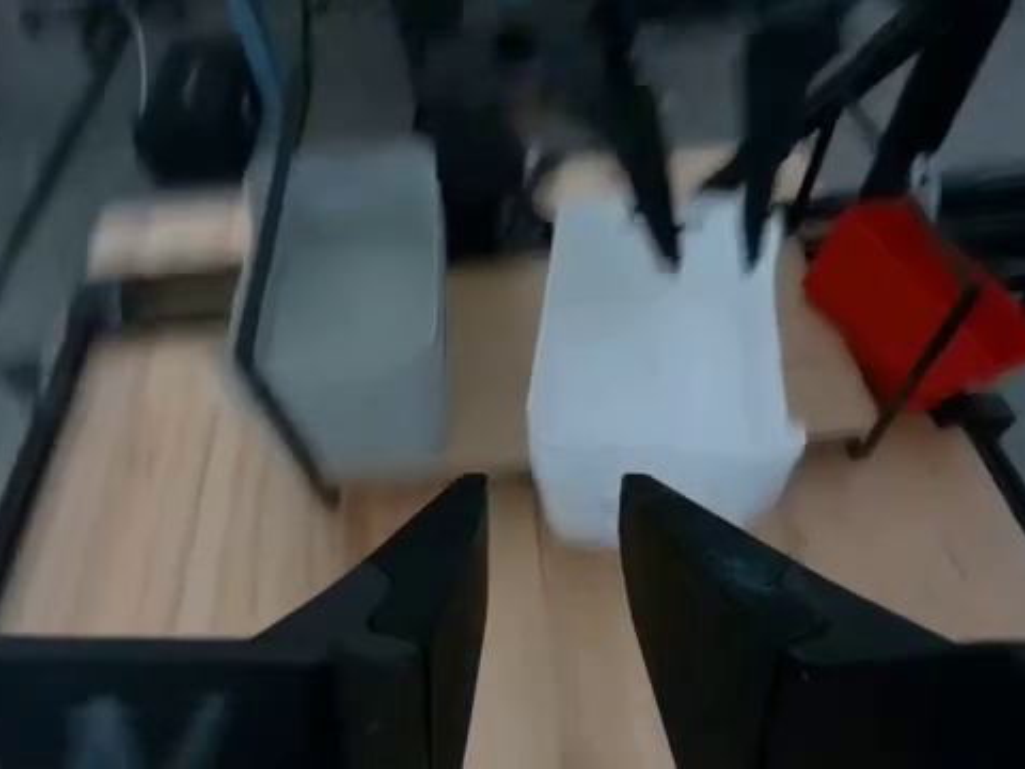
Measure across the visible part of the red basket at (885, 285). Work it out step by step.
Physical size ≈ 15.3 cm
Edges: (850, 208), (975, 387)
Apparent size = √((975 − 850)² + (387 − 208)²) = 218 px
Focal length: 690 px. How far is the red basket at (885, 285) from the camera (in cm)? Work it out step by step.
Depth = focal length × physical size ÷ apparent size = 690 × 15.3 ÷ 218 = 48.4 cm
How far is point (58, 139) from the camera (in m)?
2.43
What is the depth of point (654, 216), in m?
0.25
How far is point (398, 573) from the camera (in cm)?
7.1
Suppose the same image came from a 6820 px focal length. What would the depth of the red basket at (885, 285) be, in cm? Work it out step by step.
Depth = focal length × physical size ÷ apparent size = 6820 × 15.3 ÷ 218 = 478.7 cm
